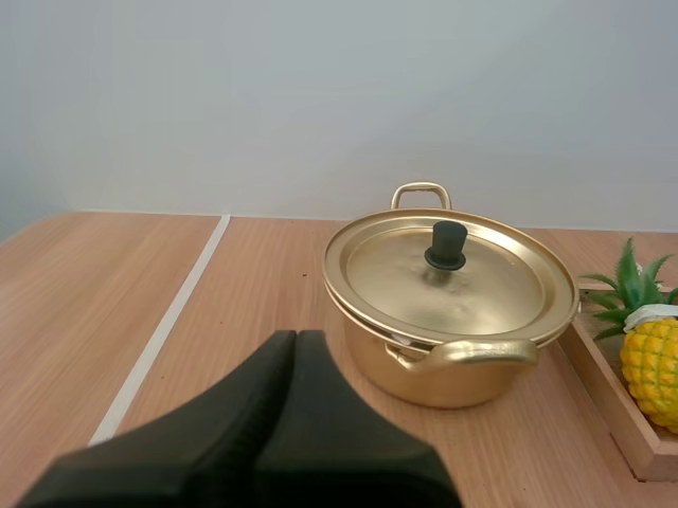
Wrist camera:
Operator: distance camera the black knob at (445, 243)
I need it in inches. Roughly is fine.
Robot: 11 inches.
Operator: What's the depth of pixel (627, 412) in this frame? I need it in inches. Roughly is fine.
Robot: 10 inches.
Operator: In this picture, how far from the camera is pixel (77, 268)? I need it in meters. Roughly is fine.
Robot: 0.40 meters.
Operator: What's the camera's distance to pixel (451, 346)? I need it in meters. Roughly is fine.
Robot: 0.20 meters.
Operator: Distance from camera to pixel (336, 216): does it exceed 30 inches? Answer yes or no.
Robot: No.
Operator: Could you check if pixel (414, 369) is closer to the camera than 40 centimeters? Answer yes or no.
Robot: Yes.
